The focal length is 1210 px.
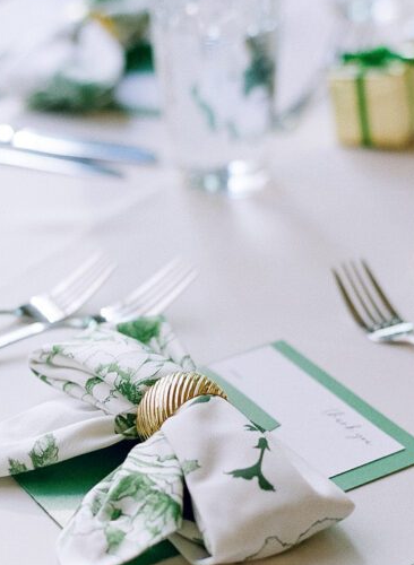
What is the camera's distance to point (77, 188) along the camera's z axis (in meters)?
1.15

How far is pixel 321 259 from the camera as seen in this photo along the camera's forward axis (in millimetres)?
1009

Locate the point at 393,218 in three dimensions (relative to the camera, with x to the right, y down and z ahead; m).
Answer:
(0.16, -0.06, 1.07)

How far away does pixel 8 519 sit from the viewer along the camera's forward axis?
0.71 m

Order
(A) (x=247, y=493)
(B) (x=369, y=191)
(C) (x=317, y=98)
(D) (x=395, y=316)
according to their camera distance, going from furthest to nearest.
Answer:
(C) (x=317, y=98)
(B) (x=369, y=191)
(D) (x=395, y=316)
(A) (x=247, y=493)

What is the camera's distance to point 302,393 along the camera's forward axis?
83 centimetres

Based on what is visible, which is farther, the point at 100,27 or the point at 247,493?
the point at 100,27

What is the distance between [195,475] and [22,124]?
2.29ft

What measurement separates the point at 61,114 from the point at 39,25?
26 cm

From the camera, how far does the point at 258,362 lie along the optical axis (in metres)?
0.86

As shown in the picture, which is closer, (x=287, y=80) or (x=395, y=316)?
(x=395, y=316)

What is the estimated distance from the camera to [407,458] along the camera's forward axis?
0.76m

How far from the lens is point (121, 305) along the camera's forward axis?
3.08 feet

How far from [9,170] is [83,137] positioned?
0.10 metres

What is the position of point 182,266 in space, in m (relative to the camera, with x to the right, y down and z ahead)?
(-0.02, -0.01, 1.00)

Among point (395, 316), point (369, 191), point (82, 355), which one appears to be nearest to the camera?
point (82, 355)

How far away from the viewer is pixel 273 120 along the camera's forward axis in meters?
1.14

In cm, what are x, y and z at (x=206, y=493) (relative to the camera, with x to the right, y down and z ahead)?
(0, 11, 65)

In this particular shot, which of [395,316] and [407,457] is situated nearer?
[407,457]

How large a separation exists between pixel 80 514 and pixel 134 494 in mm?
32

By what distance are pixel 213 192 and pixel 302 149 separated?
5.0 inches

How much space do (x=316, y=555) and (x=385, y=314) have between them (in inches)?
11.2

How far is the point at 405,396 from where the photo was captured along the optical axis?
2.70 feet
